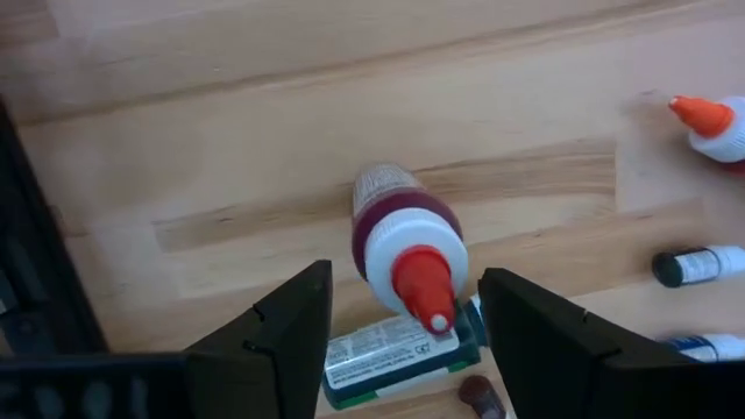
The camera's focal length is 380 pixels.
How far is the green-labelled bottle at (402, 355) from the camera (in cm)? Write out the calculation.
Physical size ≈ 3.0 cm
Edge pixels: (390, 317), (411, 380)
Size in the image = sqrt((411 - 390)^2 + (380 - 317)^2) = 66 px
Distance from the camera = focal length * physical size / size in the image = 380 * 3.0 / 66 = 17.3 cm
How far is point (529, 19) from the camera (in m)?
0.172
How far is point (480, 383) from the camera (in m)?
0.213
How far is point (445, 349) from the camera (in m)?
0.173
